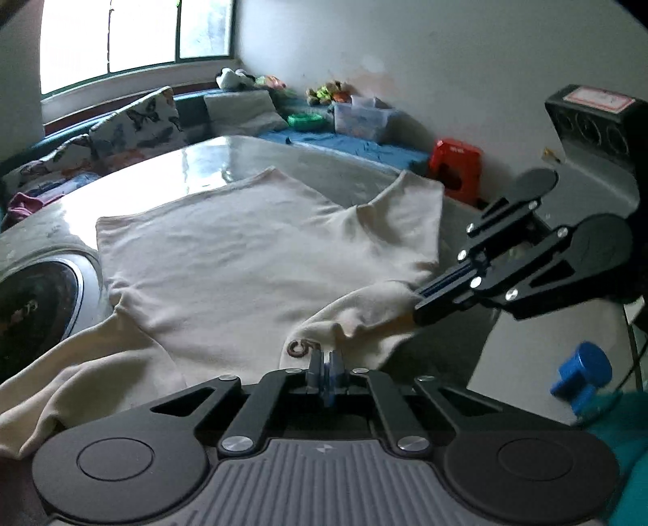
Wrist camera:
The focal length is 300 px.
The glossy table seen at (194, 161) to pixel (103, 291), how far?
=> 37.7cm
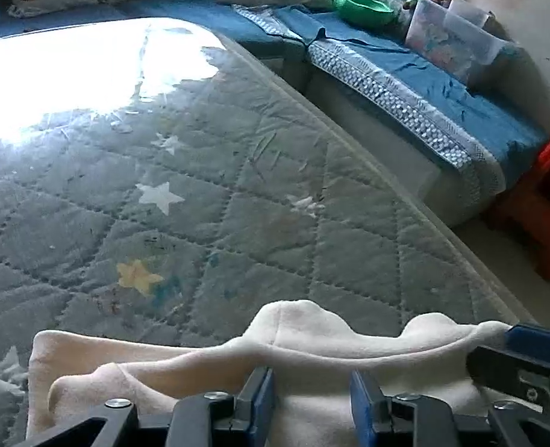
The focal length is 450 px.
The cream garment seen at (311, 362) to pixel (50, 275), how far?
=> 13.1cm
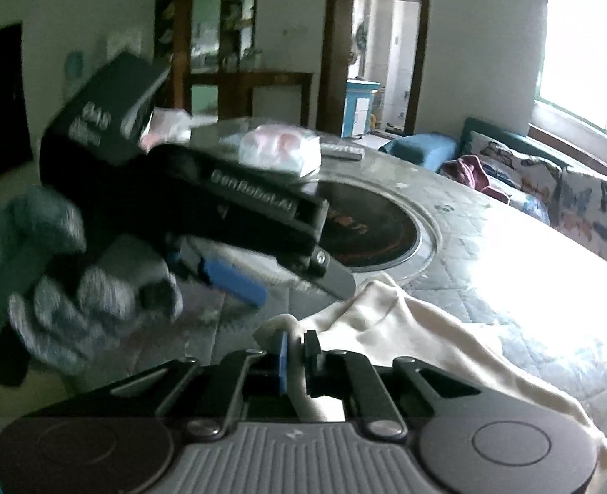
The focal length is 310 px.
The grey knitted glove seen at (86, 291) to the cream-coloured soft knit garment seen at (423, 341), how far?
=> 22.0cm
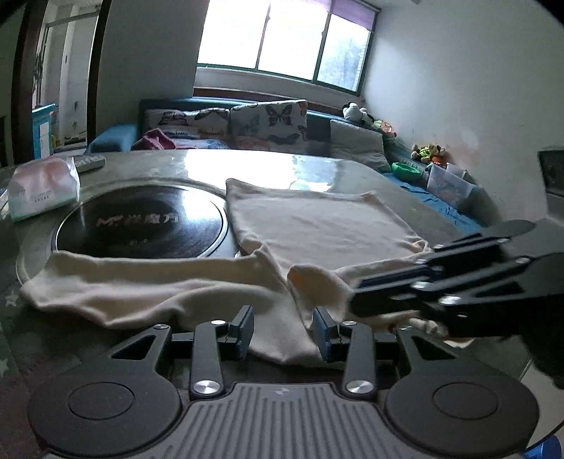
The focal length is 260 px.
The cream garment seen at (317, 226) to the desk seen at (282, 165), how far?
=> 28.1cm
